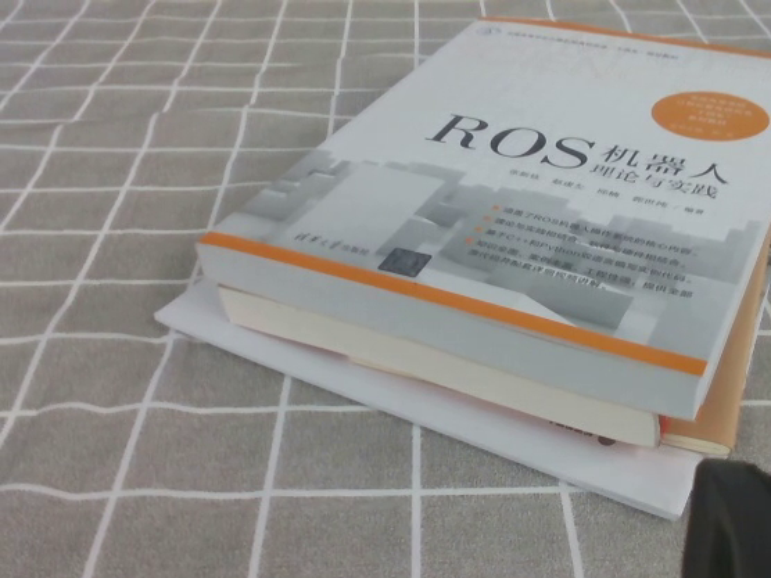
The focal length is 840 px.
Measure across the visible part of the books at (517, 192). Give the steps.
True size ≈ 18.5 cm
Opposite edges: (330, 137), (765, 266)
Size in the image = sqrt((765 - 330)^2 + (266 - 137)^2) = 454 px
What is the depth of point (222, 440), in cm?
29.3
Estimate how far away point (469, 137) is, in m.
0.359
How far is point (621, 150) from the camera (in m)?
0.343
